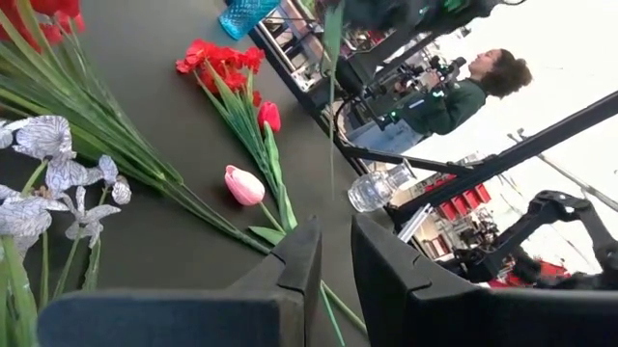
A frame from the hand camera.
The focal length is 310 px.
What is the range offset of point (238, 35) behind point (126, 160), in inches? 14.3 inches
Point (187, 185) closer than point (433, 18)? yes
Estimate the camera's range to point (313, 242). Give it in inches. 3.2 inches
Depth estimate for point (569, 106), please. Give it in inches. 145.5 inches
